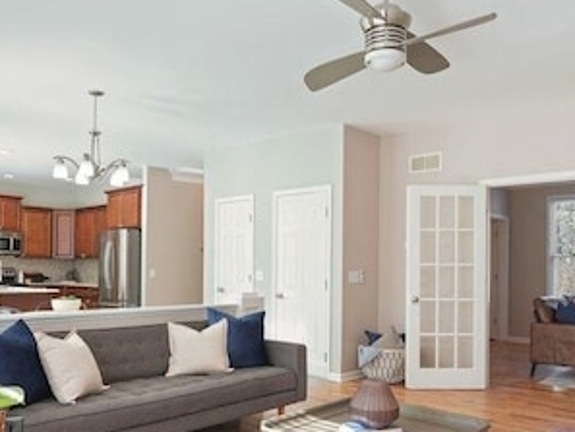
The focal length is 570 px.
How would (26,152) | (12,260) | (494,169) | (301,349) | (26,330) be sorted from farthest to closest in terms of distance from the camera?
(12,260), (26,152), (494,169), (301,349), (26,330)

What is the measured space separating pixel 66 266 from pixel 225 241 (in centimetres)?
471

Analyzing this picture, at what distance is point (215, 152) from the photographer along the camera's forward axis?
7.47 meters

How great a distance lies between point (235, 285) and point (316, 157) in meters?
2.01

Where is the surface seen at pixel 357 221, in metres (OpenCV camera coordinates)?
(0.77, 0.08, 6.15)

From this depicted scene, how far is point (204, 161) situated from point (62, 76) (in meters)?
3.03

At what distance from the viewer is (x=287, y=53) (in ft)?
13.8

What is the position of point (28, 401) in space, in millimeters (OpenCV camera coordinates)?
(-1395, 1016, 3119)

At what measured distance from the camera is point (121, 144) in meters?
7.18

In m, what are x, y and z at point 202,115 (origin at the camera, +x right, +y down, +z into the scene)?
(-0.82, -0.98, 5.86)

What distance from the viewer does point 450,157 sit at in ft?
19.5

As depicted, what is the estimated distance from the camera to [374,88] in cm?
489

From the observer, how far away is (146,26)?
12.5 feet

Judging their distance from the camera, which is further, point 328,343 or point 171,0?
point 328,343

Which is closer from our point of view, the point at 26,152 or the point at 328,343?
the point at 328,343

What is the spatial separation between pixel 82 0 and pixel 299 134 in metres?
3.30

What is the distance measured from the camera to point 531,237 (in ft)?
29.9

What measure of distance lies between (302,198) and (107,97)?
2240 mm

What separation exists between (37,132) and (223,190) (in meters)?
2.17

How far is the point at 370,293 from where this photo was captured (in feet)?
20.7

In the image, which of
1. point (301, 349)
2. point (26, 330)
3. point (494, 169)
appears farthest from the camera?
point (494, 169)

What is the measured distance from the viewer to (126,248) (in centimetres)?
852

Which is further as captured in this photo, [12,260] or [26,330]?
[12,260]
